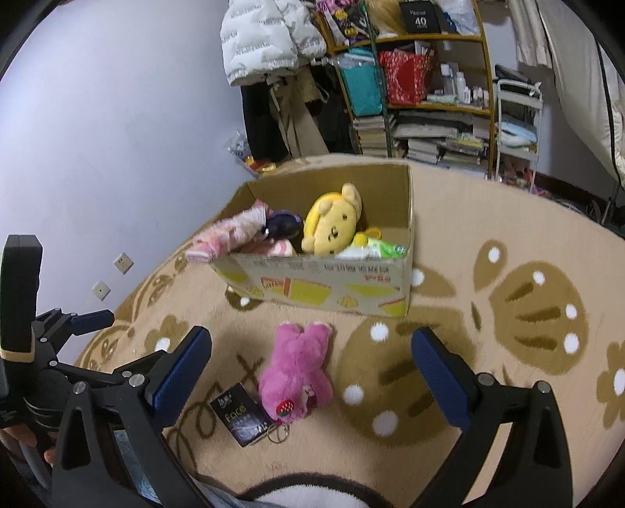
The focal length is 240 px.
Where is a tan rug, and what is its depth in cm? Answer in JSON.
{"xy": [517, 281], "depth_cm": 22.3}
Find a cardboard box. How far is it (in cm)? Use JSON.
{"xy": [363, 286], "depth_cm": 22.1}
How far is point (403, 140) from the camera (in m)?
1.00
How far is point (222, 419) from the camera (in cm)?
20.6
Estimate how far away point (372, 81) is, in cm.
79.3
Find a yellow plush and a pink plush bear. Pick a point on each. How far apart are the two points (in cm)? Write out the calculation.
Yellow plush: pixel (331, 221), depth: about 29.4 cm
Pink plush bear: pixel (293, 385), depth: about 20.6 cm
Offset across the image: about 17.1 cm
Depth offset = 29.4 - 20.6 = 8.8 cm
Straight-line distance = sqrt(offset across the image^2 + depth offset^2) = sqrt(17.1^2 + 8.8^2) = 19.2 cm
